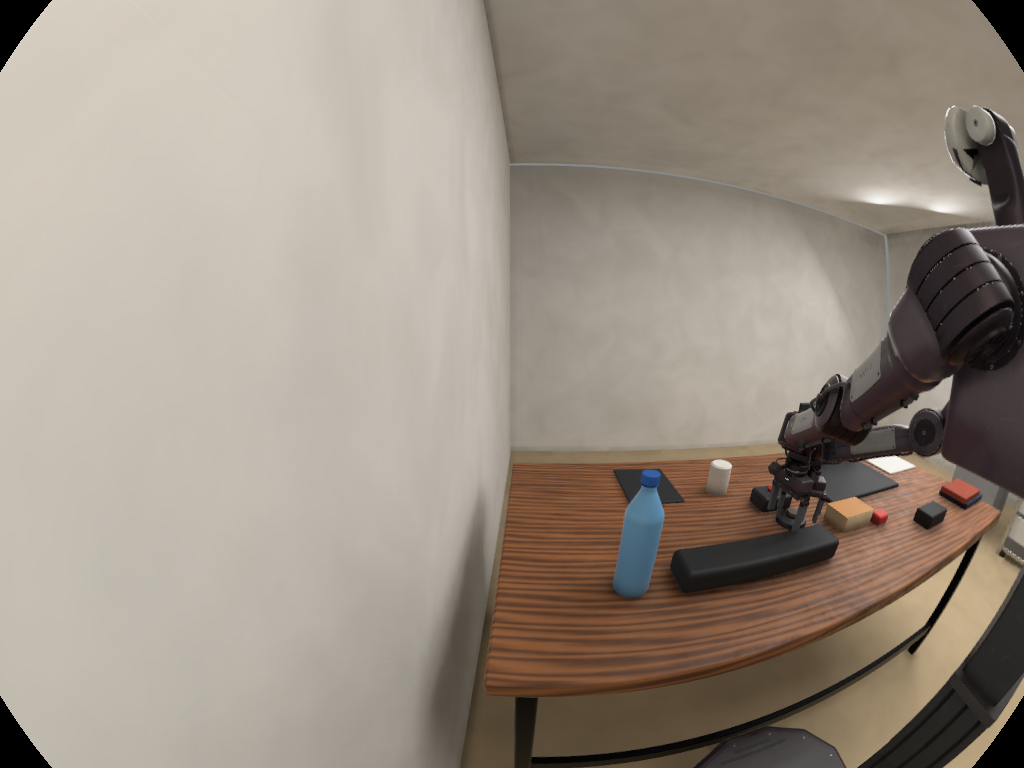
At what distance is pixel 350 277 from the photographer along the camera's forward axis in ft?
1.10

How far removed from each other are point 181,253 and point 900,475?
199.3 cm

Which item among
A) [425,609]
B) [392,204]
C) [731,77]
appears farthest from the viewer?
[731,77]

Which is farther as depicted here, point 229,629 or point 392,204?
point 392,204

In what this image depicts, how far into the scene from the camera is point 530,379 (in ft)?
10.77

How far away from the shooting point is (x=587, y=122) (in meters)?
2.05

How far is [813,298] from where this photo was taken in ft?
9.64

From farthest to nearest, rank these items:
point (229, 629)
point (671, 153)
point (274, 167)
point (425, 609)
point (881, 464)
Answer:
point (671, 153)
point (881, 464)
point (425, 609)
point (274, 167)
point (229, 629)

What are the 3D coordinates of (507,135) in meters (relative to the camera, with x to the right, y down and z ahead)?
(-0.034, -1.894, 2.305)

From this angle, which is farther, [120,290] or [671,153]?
[671,153]

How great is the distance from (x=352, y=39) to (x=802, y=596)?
116.3 centimetres

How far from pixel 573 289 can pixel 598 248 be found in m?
0.45

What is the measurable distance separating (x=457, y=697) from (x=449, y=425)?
790 mm

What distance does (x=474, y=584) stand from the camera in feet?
3.70

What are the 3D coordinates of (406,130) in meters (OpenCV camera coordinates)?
(-0.158, -0.379, 0.432)

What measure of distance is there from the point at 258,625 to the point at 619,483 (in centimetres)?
110.0

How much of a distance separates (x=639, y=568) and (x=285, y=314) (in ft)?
2.23

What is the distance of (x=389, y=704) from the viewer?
0.34m

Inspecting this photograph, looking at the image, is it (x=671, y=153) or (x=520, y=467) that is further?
(x=671, y=153)

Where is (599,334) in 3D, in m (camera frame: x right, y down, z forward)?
(0.788, -0.446, 3.171)

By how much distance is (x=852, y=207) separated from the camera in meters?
2.30

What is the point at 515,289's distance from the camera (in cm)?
313.6

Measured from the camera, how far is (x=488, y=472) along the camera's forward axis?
5.183 ft
